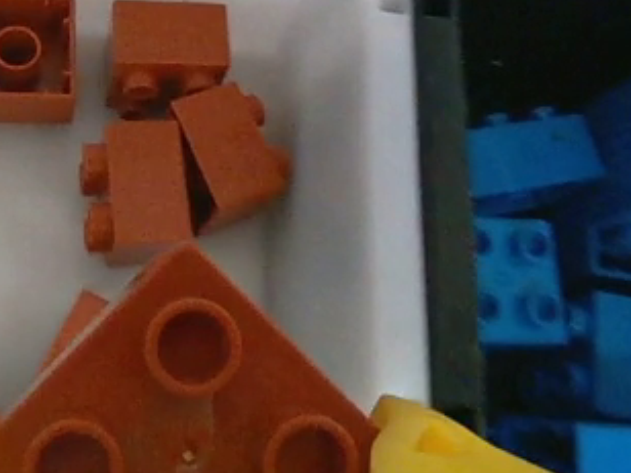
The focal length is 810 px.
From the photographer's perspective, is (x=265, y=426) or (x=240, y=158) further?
(x=240, y=158)

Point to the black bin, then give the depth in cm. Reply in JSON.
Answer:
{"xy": [429, 175], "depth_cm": 17.2}

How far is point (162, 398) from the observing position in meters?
0.084

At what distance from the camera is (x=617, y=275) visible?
242 mm

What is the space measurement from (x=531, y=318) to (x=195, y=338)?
0.455 feet

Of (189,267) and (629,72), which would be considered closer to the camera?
(189,267)

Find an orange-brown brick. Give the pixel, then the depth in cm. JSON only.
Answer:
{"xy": [183, 379], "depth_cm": 8.5}

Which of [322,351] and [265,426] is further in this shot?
[322,351]

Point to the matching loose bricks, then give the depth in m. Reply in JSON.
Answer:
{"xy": [142, 144], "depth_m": 0.199}

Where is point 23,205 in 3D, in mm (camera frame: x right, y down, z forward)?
(-81, -8, 217)

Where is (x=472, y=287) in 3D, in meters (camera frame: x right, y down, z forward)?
(0.030, 0.010, 0.168)

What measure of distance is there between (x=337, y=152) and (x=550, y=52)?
93mm

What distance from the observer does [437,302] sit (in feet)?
0.541

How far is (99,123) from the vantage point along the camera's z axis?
0.229 m

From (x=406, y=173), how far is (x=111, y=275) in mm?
93

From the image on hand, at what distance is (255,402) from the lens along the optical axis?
8.5 centimetres

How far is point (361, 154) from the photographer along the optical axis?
17.5cm

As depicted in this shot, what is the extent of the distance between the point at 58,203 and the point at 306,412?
0.506ft

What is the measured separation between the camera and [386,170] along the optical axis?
17.0 centimetres

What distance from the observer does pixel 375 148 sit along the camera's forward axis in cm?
17.1
